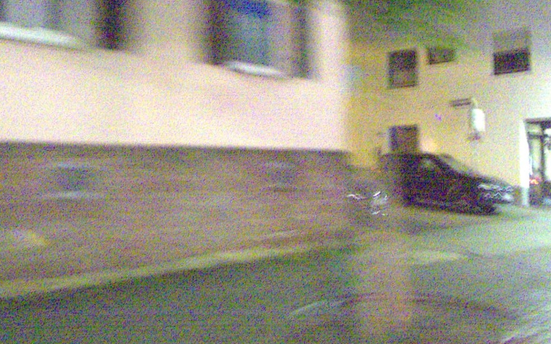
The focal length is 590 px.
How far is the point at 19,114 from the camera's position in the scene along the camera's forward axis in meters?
6.21

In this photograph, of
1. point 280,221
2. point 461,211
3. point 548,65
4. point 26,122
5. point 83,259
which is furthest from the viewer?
point 548,65

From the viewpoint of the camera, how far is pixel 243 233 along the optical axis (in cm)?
847

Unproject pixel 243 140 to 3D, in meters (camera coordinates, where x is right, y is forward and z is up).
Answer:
(-0.48, 8.59, 0.44)

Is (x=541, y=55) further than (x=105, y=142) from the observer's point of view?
Yes

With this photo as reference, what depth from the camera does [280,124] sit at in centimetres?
916

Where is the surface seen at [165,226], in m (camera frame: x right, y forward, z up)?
(-1.41, 7.49, -0.67)

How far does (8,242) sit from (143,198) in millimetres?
1717

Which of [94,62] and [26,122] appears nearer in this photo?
[26,122]

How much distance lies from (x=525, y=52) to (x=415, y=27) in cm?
1725

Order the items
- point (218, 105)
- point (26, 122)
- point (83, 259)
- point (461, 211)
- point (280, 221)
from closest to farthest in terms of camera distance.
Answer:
point (26, 122)
point (83, 259)
point (218, 105)
point (280, 221)
point (461, 211)

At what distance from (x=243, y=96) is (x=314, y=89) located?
1611mm

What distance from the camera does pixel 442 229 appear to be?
12.6 m

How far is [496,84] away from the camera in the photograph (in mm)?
20882

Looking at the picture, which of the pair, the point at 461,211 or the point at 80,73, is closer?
the point at 80,73

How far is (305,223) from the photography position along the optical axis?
366 inches

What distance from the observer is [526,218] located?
15494mm

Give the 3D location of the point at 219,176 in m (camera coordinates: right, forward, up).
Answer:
(-0.78, 8.12, -0.05)

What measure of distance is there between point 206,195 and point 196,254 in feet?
2.57

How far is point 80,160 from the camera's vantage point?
21.9ft

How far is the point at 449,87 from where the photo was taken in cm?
2096

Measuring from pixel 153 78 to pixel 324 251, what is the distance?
396 cm

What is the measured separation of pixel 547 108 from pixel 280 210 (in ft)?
42.8
